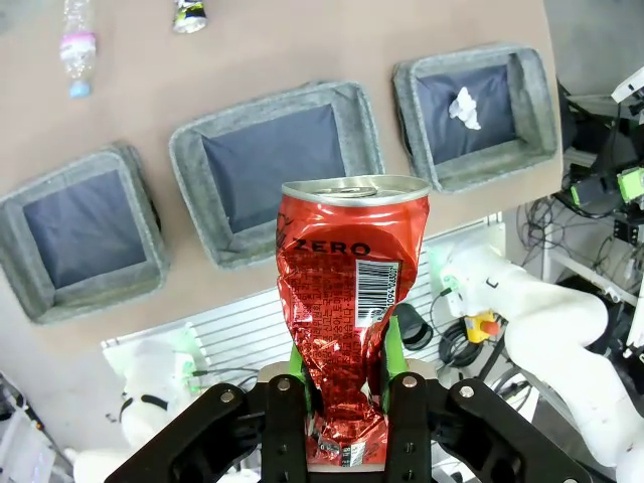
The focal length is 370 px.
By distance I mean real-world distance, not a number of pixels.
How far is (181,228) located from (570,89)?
2259mm

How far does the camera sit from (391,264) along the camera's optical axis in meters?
0.112

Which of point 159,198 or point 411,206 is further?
point 159,198

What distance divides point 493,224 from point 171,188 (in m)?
0.763

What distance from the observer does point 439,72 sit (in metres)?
0.555

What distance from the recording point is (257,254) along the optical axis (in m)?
0.550

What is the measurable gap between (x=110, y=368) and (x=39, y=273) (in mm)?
1313

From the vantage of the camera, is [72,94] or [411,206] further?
[72,94]

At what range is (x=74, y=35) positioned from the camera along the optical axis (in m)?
0.365

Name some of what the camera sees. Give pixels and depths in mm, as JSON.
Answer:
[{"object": "red can", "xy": [346, 293], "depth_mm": 115}]

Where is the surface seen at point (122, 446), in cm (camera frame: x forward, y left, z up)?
(173.7, 123.6, -120.5)

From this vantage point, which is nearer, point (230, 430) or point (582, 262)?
point (230, 430)

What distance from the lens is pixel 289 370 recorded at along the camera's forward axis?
4.63 inches

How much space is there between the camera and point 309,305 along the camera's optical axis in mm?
116

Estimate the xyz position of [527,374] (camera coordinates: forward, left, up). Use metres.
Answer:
(0.941, -0.608, -0.384)

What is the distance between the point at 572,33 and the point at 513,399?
6.867 ft

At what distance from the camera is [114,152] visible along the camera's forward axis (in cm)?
41.6

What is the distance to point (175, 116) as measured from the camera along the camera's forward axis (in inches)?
19.56
